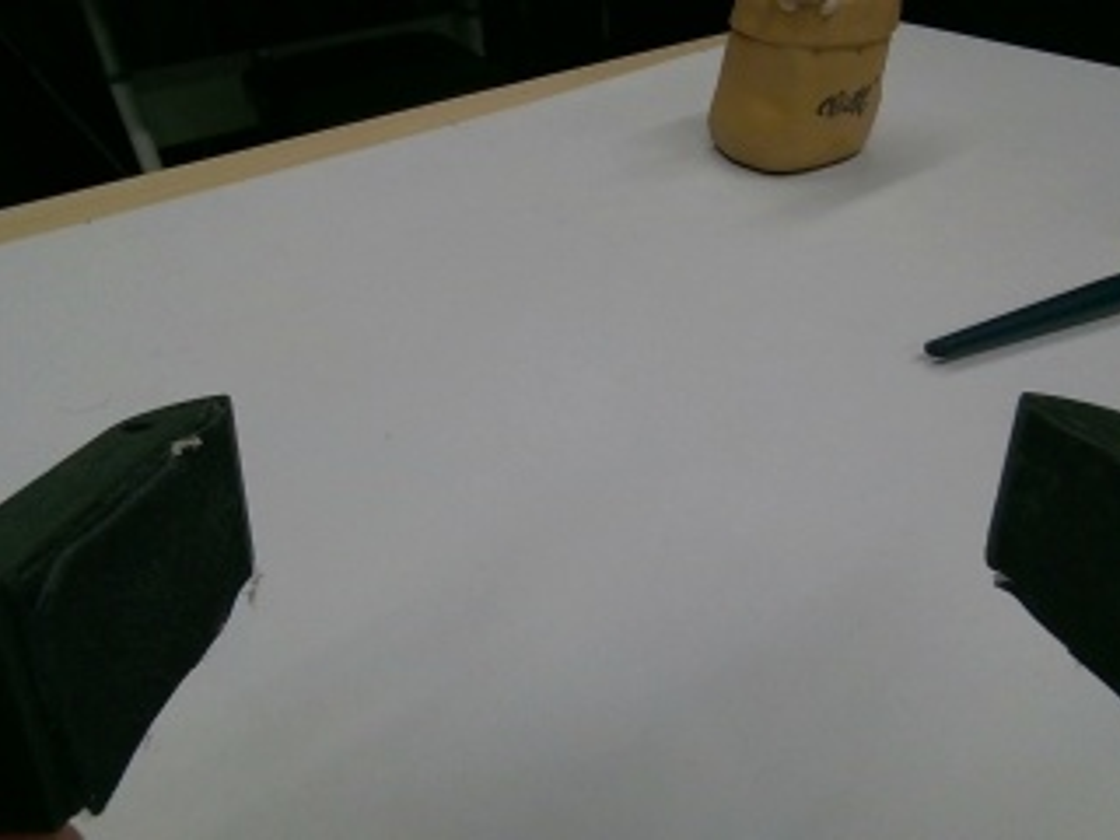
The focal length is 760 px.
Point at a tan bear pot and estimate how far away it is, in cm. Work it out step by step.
Pixel: (796, 99)
Opposite edges: (719, 85), (880, 85)
Size in pixels = 880 - 719 = 161 px
True size ≈ 7.6 cm
Depth = focal length · true size / size in pixels = 760 · 7.6 / 161 = 35.9 cm
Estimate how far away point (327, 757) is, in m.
0.158
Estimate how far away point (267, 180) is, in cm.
38.9
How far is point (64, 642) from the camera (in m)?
0.060
